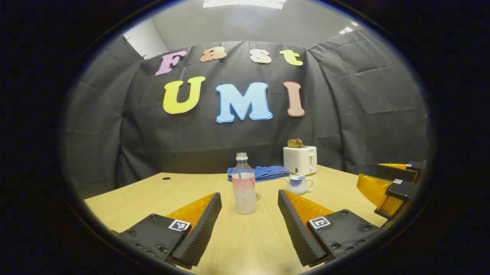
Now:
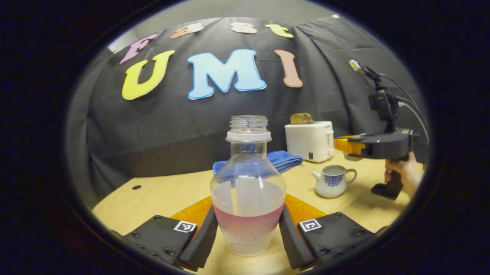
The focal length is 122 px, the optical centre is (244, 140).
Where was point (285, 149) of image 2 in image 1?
[281, 164]
